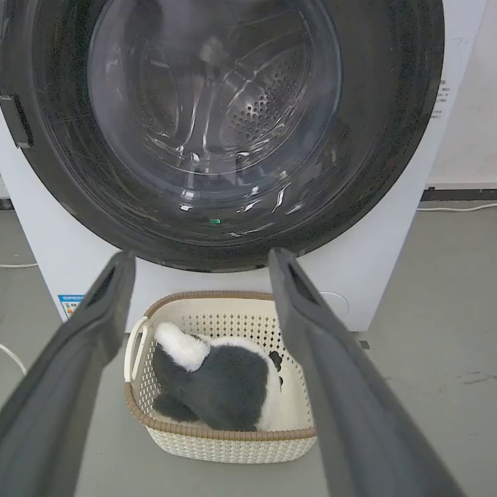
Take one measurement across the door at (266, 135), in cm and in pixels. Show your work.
Real span: about 47.6 cm
Edge pixels: (12, 135), (422, 135)
Span in the image = 422 - 12 = 410 px
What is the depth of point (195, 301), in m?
0.59
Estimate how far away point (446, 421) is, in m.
0.55
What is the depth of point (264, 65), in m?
0.41
